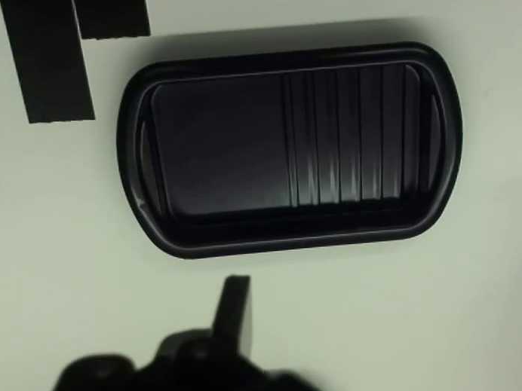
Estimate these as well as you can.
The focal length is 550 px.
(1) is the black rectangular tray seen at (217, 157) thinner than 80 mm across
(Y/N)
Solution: N
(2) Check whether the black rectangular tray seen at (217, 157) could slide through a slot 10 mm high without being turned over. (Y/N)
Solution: N
